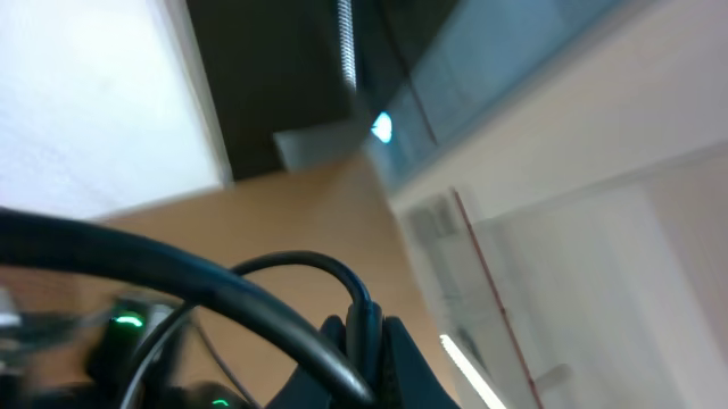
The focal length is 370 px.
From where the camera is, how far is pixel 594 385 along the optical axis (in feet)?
9.385

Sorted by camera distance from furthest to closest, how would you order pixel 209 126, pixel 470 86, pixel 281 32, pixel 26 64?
pixel 470 86, pixel 209 126, pixel 281 32, pixel 26 64

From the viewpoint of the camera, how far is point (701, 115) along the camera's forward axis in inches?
40.41

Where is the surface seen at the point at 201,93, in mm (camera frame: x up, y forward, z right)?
(172, 568, -254)

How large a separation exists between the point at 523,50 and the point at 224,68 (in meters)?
0.804

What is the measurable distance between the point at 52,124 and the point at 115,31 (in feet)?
0.662

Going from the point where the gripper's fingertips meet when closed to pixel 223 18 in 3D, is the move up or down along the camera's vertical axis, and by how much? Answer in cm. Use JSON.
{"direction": "up", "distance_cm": 27.1}

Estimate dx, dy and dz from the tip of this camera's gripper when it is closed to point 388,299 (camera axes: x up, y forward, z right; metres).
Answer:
(-0.221, 0.902, 0.060)

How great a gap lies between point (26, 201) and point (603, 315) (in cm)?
289.4

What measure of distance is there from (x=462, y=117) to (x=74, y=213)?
1.166 m

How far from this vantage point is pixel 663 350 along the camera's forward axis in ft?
6.821

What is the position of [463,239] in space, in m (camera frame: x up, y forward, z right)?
(-0.305, 3.287, 0.861)

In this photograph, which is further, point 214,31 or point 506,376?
point 506,376

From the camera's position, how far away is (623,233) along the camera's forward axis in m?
1.893

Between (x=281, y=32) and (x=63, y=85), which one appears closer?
(x=63, y=85)

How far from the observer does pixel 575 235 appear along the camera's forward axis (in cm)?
226.3

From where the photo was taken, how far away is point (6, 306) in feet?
0.725

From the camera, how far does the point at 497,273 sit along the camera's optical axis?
3.128 meters

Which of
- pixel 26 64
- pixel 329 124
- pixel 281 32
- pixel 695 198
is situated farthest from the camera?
pixel 695 198

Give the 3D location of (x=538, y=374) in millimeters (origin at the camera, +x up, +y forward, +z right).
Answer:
(-1434, 3098, 1453)

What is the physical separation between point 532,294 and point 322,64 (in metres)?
2.950

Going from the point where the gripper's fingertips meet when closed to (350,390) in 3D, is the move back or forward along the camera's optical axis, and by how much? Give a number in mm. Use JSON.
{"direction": "back", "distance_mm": 32}

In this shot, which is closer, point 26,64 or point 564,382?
point 26,64

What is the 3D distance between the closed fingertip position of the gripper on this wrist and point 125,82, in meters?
0.505

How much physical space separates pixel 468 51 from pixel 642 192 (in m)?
1.118

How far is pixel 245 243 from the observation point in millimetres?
928

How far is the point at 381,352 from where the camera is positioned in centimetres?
8.0
